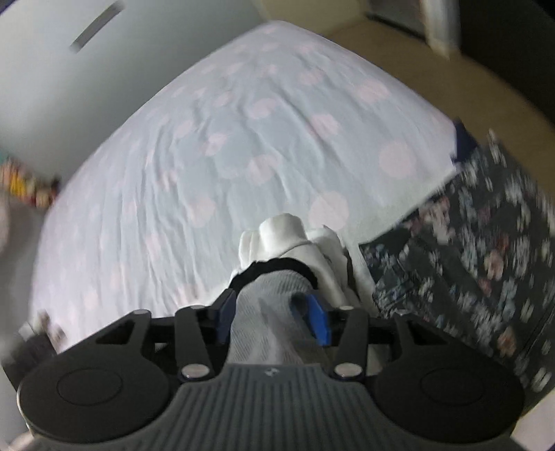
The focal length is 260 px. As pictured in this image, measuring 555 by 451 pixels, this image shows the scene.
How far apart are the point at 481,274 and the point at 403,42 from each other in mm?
1734

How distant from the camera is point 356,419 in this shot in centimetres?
3.9

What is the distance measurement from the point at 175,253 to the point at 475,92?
1.457 metres

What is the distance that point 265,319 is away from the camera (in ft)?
0.400

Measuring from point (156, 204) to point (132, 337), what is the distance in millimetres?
609

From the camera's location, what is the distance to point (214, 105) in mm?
697

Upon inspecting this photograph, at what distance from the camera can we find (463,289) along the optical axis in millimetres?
180

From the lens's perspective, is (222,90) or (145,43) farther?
(145,43)

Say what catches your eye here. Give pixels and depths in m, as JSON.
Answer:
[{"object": "dark floral cloth", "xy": [468, 243], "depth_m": 0.190}, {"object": "bed", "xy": [243, 139], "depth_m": 0.572}, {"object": "grey fabric", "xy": [274, 295], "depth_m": 0.131}]

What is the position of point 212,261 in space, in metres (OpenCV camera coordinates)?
(-0.118, 0.065, 0.464)

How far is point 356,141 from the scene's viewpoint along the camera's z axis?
1.470 ft

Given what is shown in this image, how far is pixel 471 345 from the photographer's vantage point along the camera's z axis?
15.7cm

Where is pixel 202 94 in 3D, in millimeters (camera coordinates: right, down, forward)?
(-247, -437, 767)

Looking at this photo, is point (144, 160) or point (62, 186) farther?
point (62, 186)

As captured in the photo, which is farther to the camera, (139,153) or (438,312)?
(139,153)

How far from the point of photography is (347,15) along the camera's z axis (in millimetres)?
1477

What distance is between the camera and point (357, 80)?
519mm

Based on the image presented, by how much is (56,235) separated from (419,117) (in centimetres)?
144.2
